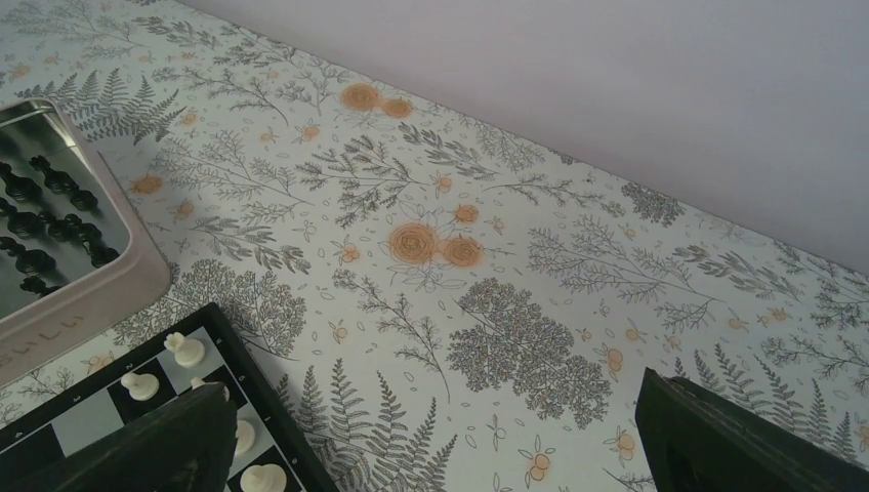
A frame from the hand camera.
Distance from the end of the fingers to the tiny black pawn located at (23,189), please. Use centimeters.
42.7 cm
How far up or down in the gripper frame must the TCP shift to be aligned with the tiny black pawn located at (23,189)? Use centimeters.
3.4 cm down
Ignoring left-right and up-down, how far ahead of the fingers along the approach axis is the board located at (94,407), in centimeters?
12.3 cm
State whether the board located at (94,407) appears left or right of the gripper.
Left
